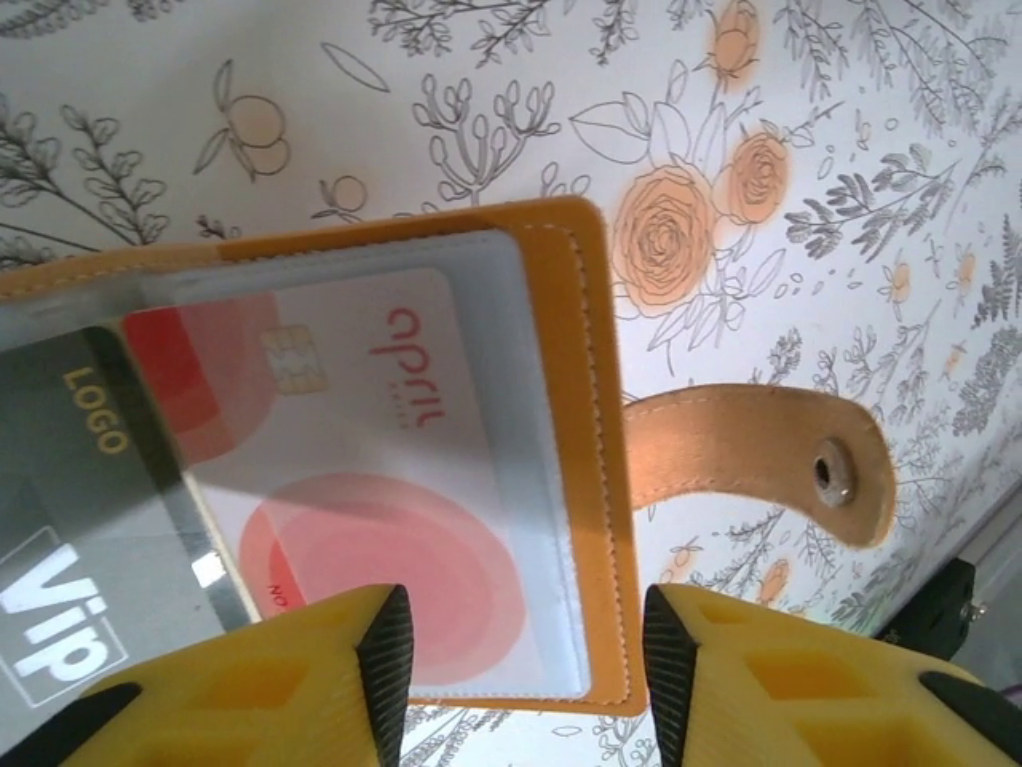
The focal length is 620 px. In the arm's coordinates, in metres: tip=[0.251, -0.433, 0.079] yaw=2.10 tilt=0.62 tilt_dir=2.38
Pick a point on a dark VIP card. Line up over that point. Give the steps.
Dark VIP card: pixel (72, 544)
Spot straight below the gripper: (473, 563)
Gap right in the image ~ -0.055 m
Gap up in the image ~ 0.008 m
Image right, in the arm's axes = (cos(yaw), sin(yaw)) = (cos(2.10), sin(2.10)) = (-0.505, 0.863)
Image up, in the arm's axes = (-sin(yaw), cos(yaw)) = (-0.863, -0.505)
Move = gap right * image right + gap up * image up = -0.055 * (-0.505, 0.863) + 0.008 * (-0.863, -0.505) = (0.021, -0.052) m
Target = tip + move = (0.251, -0.433) + (0.021, -0.052) = (0.272, -0.485) m
Distance to move = sqrt(0.021**2 + (-0.052)**2) = 0.056 m
Already lined up (within 0.02 m)? 0.056 >= 0.02, so no
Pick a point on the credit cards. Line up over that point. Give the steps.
Credit cards: pixel (288, 366)
Spot straight below the gripper: (473, 563)
Gap right in the image ~ -0.023 m
Gap up in the image ~ 0.036 m
Image right, in the arm's axes = (cos(yaw), sin(yaw)) = (cos(2.10), sin(2.10)) = (-0.505, 0.863)
Image up, in the arm's axes = (-sin(yaw), cos(yaw)) = (-0.863, -0.505)
Move = gap right * image right + gap up * image up = -0.023 * (-0.505, 0.863) + 0.036 * (-0.863, -0.505) = (-0.019, -0.038) m
Target = tip + move = (0.251, -0.433) + (-0.019, -0.038) = (0.232, -0.471) m
Distance to move = sqrt((-0.019)**2 + (-0.038)**2) = 0.042 m
Already lined up (within 0.02 m)? 0.042 >= 0.02, so no
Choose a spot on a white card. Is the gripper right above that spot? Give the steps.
White card: pixel (400, 494)
Spot straight below the gripper: (473, 563)
Gap right in the image ~ -0.009 m
Gap up in the image ~ 0.014 m
Image right, in the arm's axes = (cos(yaw), sin(yaw)) = (cos(2.10), sin(2.10)) = (-0.505, 0.863)
Image up, in the arm's axes = (-sin(yaw), cos(yaw)) = (-0.863, -0.505)
Move = gap right * image right + gap up * image up = -0.009 * (-0.505, 0.863) + 0.014 * (-0.863, -0.505) = (-0.008, -0.015) m
Target = tip + move = (0.251, -0.433) + (-0.008, -0.015) = (0.243, -0.448) m
Distance to move = sqrt((-0.008)**2 + (-0.015)**2) = 0.017 m
Lined up (within 0.02 m)? 0.017 < 0.02, so yes
